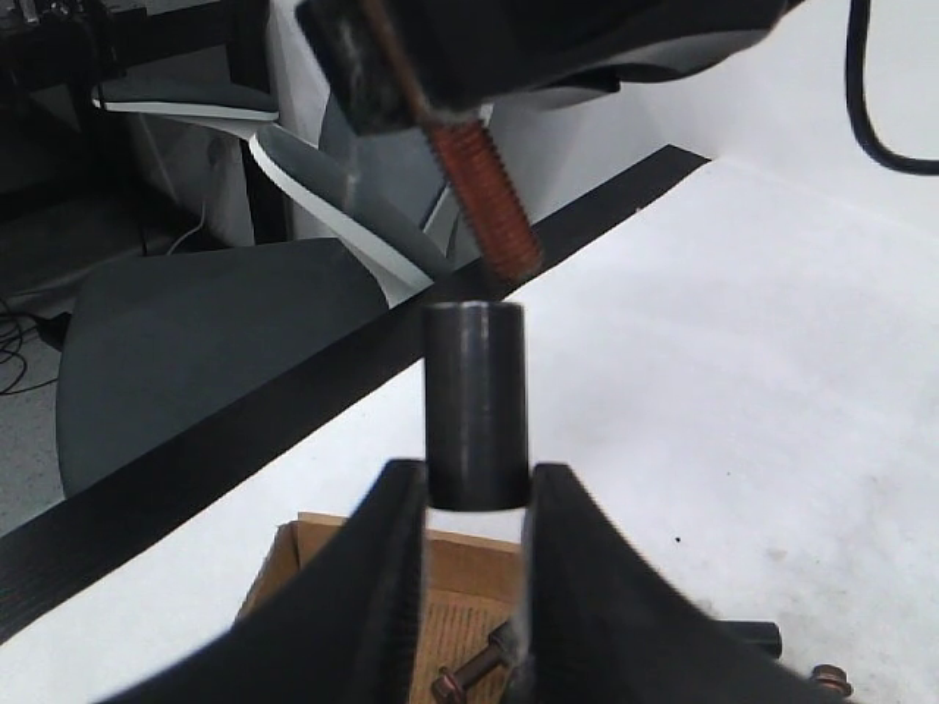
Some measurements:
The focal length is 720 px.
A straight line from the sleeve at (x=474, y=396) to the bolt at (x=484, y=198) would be 1.2 inches long.
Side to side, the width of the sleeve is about 0.7 inches.
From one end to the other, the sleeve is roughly 1.3 inches.
